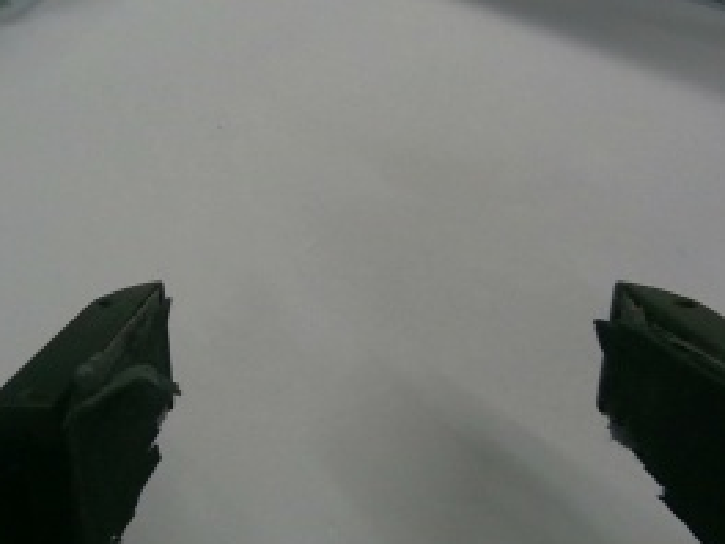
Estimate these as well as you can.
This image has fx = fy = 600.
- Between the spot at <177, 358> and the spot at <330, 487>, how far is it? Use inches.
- My estimate is 2.0 in.
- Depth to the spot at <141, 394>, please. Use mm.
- The camera is 79 mm from the spot at <141, 394>.
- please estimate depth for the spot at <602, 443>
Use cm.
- Somewhere near 13.4 cm.
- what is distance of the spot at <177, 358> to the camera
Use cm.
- Depth: 15.1 cm.
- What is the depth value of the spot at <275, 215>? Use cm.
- Estimated at 17.3 cm.
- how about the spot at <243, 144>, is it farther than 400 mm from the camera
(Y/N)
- N
